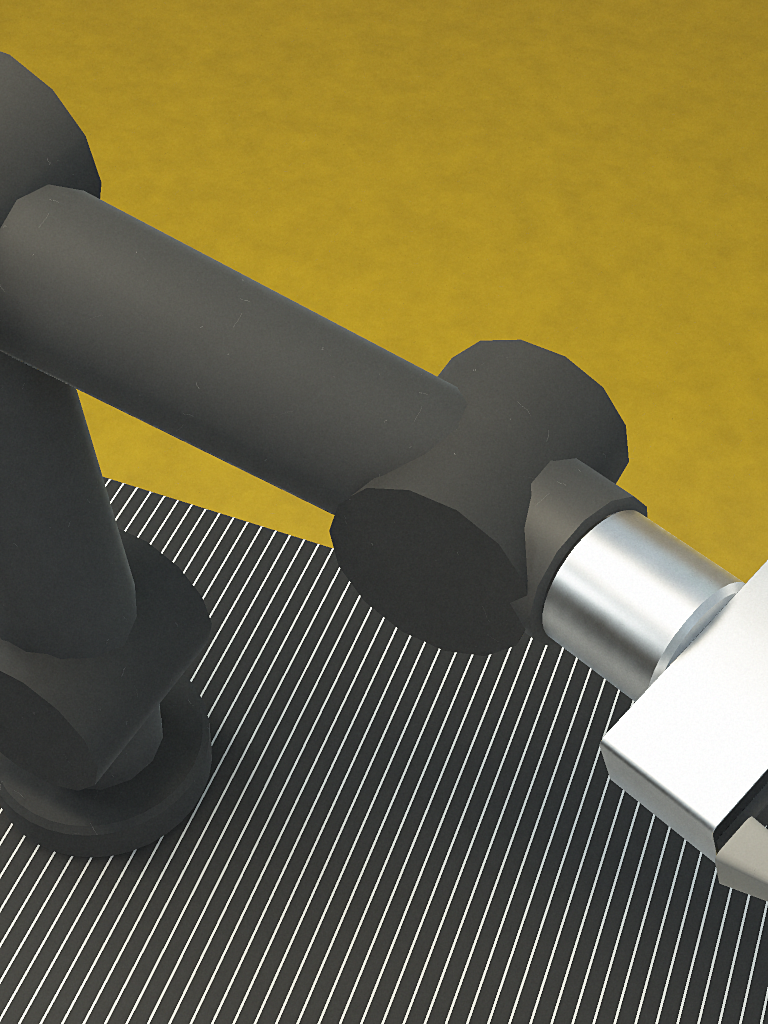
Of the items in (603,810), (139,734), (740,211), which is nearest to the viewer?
(139,734)

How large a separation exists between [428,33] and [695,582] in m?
2.620

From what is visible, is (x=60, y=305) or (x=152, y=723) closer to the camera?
(x=60, y=305)

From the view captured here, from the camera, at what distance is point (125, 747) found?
0.884 m

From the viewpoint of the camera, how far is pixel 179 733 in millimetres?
934

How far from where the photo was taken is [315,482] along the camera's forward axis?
2.220 ft

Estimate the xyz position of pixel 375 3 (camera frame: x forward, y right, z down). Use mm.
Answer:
(3119, -18, -1065)

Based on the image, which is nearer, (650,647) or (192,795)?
(650,647)

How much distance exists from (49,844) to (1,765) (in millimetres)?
57

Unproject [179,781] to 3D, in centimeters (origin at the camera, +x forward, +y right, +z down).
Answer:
(91.1, -12.5, 16.5)

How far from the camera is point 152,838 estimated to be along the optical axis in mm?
915

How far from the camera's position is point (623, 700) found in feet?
3.290

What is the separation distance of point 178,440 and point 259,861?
141.2cm

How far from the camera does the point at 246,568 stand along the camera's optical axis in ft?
3.503

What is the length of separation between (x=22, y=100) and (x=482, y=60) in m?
2.489

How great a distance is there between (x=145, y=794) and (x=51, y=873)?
7.5cm

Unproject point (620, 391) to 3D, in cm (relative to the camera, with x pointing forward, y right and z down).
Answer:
(237.1, 37.7, -19.2)

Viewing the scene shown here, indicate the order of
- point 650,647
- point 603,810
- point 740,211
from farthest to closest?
point 740,211 → point 603,810 → point 650,647

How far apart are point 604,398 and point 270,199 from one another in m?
2.043

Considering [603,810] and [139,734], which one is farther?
[603,810]

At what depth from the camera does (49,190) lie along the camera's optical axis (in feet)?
2.098

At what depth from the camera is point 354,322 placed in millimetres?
2460

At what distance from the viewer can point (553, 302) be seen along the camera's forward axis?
2509 millimetres
